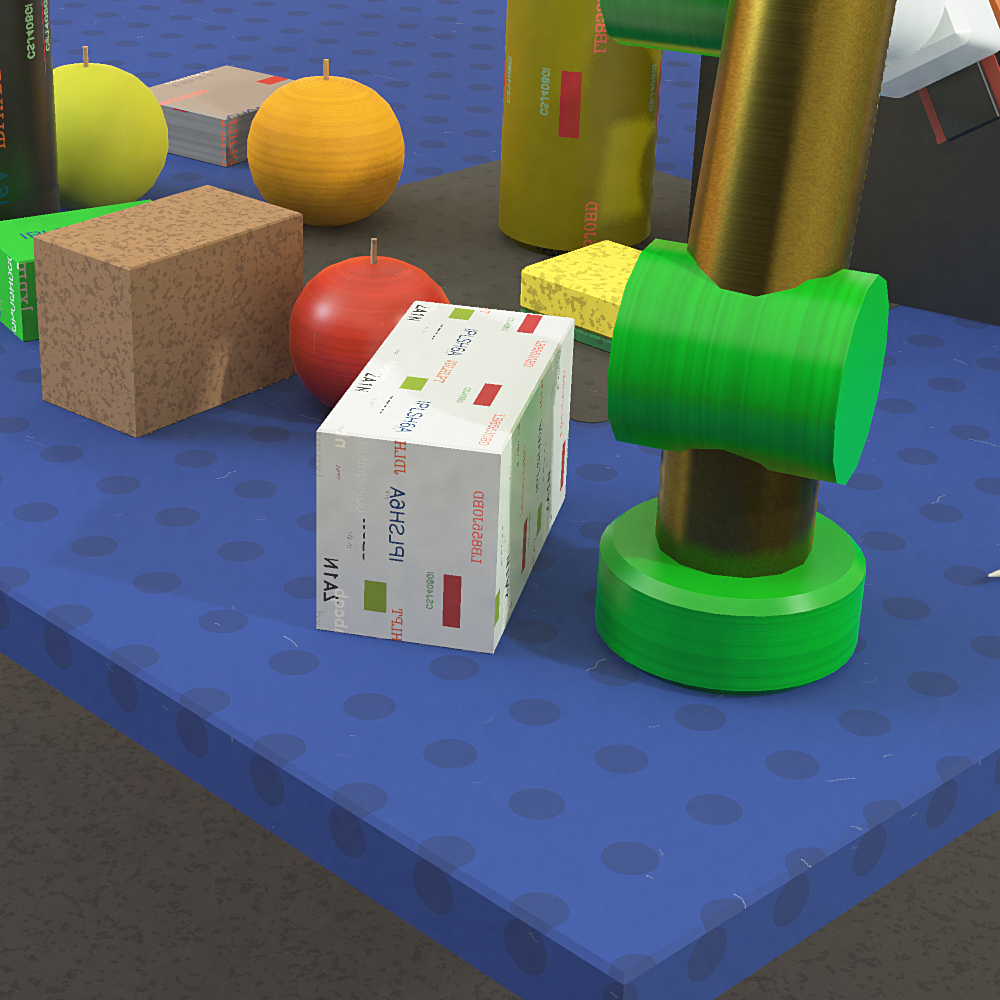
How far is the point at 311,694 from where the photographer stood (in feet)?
2.26

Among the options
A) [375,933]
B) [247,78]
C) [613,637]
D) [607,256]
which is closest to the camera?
[613,637]

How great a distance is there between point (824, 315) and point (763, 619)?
0.321 feet

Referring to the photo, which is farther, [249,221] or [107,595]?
[249,221]

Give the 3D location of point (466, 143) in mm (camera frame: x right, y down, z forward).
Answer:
(-19, -204, 1249)

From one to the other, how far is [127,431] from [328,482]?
18.6 cm

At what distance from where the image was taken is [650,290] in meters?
0.67

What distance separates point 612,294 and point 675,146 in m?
0.33

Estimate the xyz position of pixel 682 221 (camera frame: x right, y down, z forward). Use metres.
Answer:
(0.095, -0.145, 1.132)

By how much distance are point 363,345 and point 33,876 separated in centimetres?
103.1

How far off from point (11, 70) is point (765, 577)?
46.1cm

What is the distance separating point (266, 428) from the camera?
87.4 centimetres

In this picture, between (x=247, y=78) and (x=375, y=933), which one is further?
(x=375, y=933)

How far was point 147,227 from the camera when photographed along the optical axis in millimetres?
873

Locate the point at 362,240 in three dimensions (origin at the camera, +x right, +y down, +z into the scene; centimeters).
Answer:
(-6.8, -12.9, 108.6)

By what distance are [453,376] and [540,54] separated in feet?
1.11

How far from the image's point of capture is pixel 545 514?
783mm

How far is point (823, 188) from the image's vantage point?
66.0cm

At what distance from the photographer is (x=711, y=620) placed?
682 millimetres

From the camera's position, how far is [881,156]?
1.01 metres

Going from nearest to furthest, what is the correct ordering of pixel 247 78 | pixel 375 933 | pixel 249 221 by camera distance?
pixel 249 221 → pixel 247 78 → pixel 375 933

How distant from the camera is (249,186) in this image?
3.808ft
